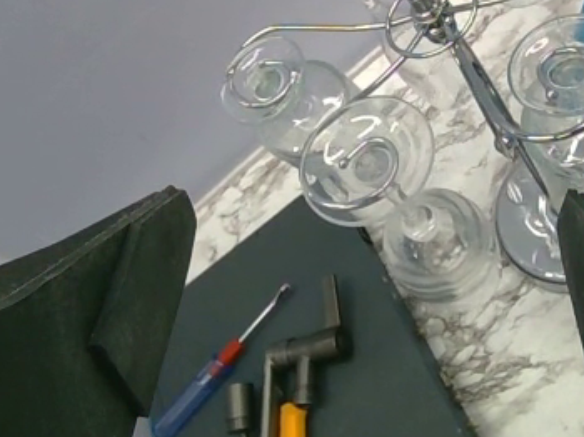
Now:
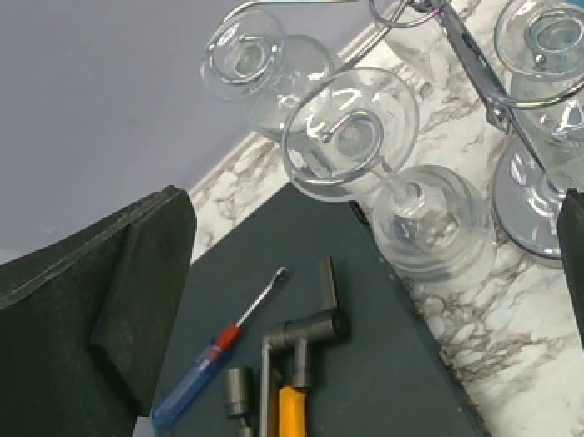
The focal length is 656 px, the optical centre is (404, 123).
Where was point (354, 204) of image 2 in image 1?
[362, 227]
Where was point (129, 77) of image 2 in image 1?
[140, 92]
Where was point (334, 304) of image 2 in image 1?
[337, 322]
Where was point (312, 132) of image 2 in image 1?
[331, 159]
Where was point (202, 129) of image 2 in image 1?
[209, 144]
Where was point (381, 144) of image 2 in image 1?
[396, 171]
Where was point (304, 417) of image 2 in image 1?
[305, 434]
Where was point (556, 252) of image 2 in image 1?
[556, 273]
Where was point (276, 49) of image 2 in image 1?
[295, 74]
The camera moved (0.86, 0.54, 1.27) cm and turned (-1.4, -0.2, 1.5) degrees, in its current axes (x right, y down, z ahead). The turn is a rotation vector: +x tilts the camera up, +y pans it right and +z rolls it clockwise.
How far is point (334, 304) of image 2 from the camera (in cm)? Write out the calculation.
Match in image 1: (337, 322)
Lens distortion: small
With the camera's turn undone = (337, 322) rotated by (1.4, 0.2, -1.5) degrees = (345, 306)
Shift in x = 345 - 334 = 11 px
Pixels from centre = 345 - 404 = -59 px
Depth = (focal length · move right - pixels from centre · move ahead) / shift = (656 · 0.86 - (-59) · 1.27) / 11 = (564.16 - (-74.93)) / 11 = 639.09 / 11 = 58.1 cm
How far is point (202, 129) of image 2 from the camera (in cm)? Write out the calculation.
Match in image 1: (209, 144)
Lens distortion: small
With the camera's turn undone = (209, 144) rotated by (1.4, 0.2, -1.5) degrees = (212, 133)
Shift in x = 212 - 202 = 10 px
Pixels from centre = 212 - 404 = -192 px
Depth = (focal length · move right - pixels from centre · move ahead) / shift = (656 · 0.86 - (-192) · 1.27) / 10 = (564.16 - (-243.84)) / 10 = 808 / 10 = 80.8 cm
